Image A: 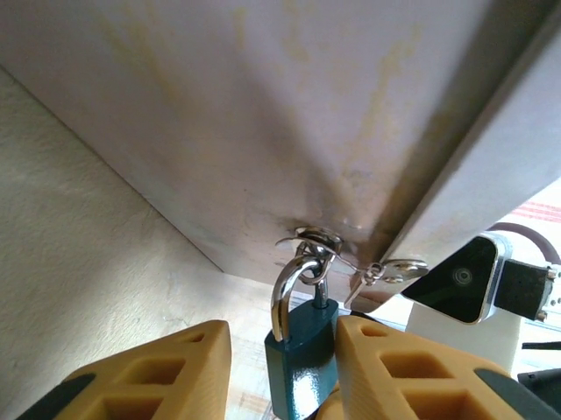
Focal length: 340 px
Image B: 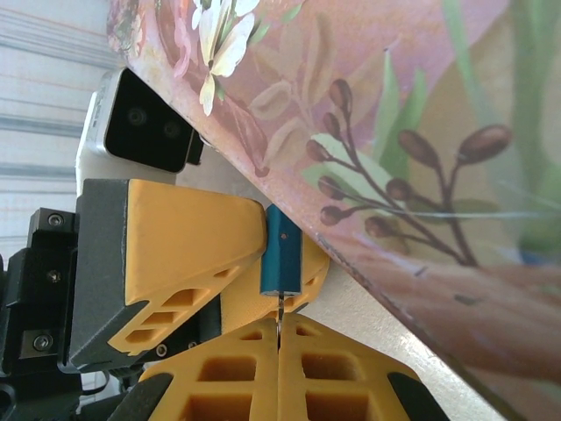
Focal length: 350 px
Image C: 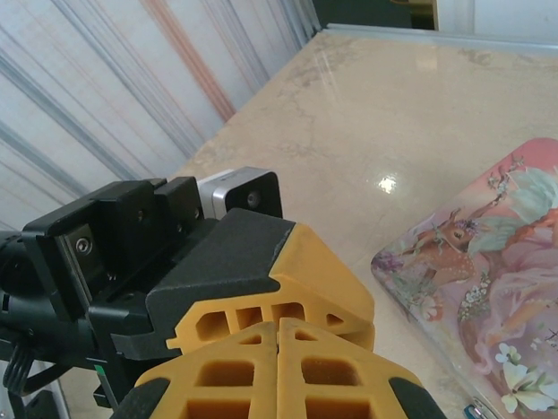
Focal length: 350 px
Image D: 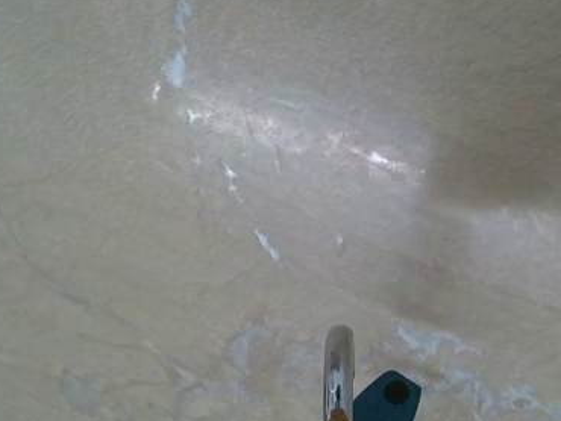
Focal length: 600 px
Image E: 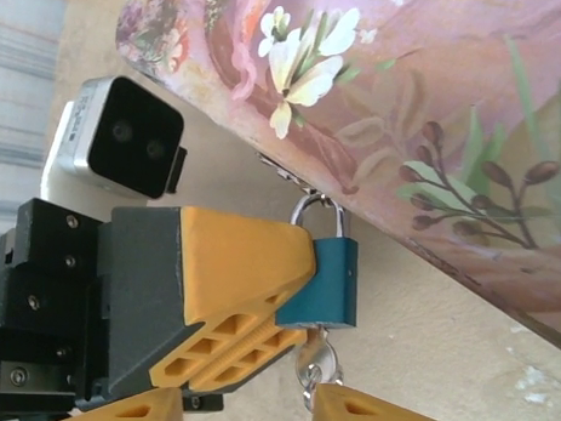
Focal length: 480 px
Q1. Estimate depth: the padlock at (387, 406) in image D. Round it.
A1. 10 cm

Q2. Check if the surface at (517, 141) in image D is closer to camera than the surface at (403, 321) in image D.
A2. yep

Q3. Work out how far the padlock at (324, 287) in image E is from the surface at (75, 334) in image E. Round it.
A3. 8 cm

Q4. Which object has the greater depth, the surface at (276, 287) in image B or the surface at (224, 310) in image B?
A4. the surface at (224, 310) in image B

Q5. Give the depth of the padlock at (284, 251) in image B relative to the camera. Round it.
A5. 10 cm

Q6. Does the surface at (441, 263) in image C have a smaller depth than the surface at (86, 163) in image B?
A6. nope

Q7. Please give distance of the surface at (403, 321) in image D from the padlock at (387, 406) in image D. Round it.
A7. 4 cm

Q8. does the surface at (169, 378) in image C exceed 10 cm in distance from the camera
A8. nope

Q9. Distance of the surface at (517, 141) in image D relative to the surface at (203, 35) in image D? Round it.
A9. 6 cm

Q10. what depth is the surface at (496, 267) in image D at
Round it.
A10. 12 cm

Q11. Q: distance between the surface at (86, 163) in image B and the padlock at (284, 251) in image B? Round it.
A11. 11 cm

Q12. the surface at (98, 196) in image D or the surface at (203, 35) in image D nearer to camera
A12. the surface at (203, 35) in image D

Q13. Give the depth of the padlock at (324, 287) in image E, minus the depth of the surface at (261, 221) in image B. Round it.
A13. 4 cm

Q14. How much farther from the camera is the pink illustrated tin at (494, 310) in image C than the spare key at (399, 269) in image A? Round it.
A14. 14 cm

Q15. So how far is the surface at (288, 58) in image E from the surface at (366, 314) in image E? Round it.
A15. 12 cm

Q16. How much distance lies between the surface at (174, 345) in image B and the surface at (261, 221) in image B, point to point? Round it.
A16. 8 cm

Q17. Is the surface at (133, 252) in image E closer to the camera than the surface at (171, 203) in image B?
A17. nope

